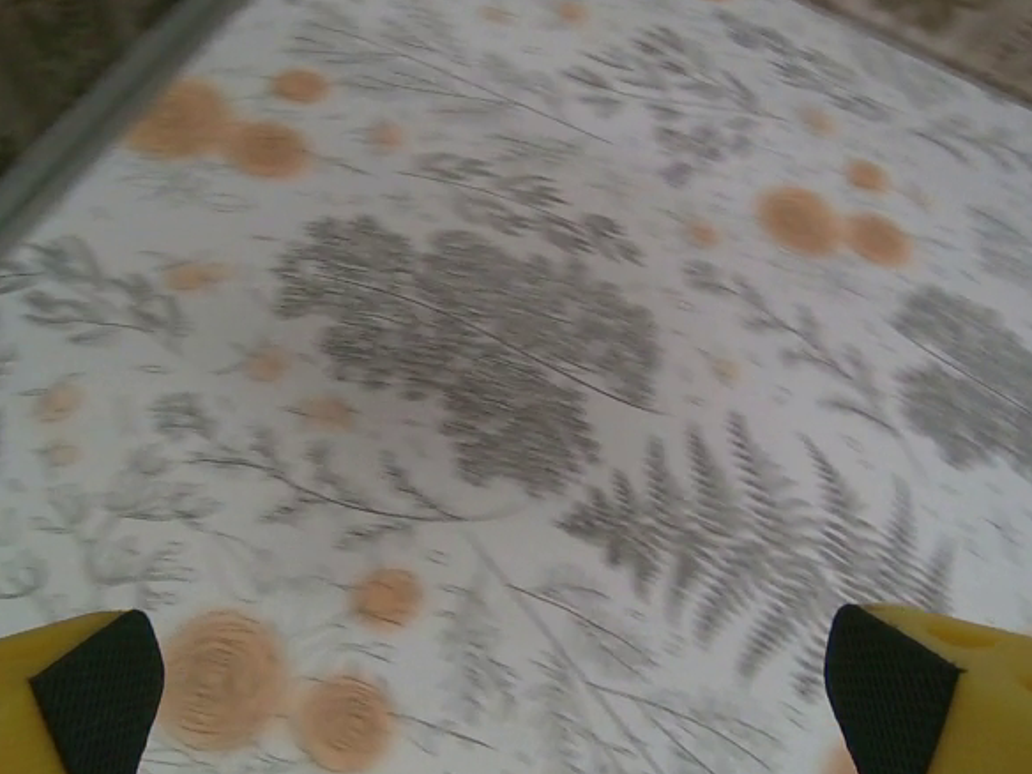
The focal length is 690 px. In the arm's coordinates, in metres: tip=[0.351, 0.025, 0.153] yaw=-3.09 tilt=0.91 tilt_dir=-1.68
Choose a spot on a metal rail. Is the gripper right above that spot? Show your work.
Metal rail: pixel (64, 149)
Spot straight below the gripper: (404, 681)
Error right in the image ~ -0.144 m
Error up in the image ~ 0.197 m
Image right, in the arm's axes = (cos(yaw), sin(yaw)) = (cos(-3.09), sin(-3.09)) = (-0.999, -0.052)
Image up, in the arm's axes = (-sin(yaw), cos(yaw)) = (0.052, -0.999)
Move = error right * image right + error up * image up = -0.144 * (-0.999, -0.052) + 0.197 * (0.052, -0.999) = (0.154, -0.189) m
Goal = tip + move = (0.351, 0.025) + (0.154, -0.189) = (0.505, -0.164) m
Length of the move = sqrt(0.154**2 + (-0.189)**2) = 0.244 m
Lined up (within 0.02 m)? 0.244 >= 0.02, so no
